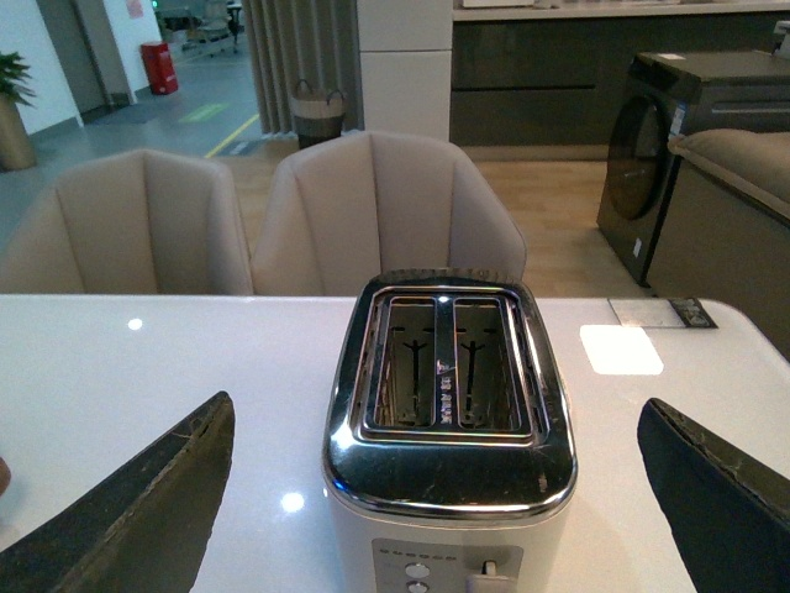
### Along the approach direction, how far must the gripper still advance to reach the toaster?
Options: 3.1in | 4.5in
4.5in

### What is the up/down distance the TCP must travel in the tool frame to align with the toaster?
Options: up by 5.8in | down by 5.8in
down by 5.8in

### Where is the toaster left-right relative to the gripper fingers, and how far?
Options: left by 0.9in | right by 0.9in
right by 0.9in

